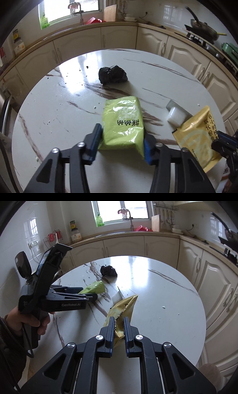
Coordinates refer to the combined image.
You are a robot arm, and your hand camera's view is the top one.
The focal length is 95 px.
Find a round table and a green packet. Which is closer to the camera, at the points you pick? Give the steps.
Round table: at (59, 92), depth ~ 19.0 cm
Green packet: at (123, 119), depth ~ 11.6 cm
Compare the depths: 11.6 < 19.0
Closer to the camera: green packet
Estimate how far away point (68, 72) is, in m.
0.237
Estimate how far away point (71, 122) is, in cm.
14.7
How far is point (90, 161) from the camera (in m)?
0.067
